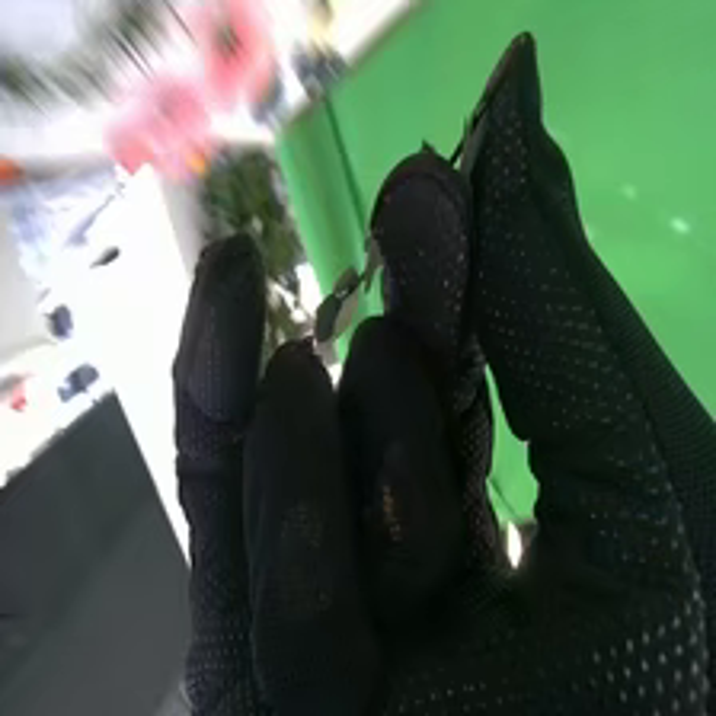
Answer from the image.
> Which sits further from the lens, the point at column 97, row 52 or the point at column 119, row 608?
The point at column 119, row 608
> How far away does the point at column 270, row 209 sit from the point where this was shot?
Around 2.91 m
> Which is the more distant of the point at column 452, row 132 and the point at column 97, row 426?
The point at column 452, row 132
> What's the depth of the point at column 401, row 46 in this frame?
Around 1.21 m
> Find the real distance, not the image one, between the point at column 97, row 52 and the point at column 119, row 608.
Around 0.67 m
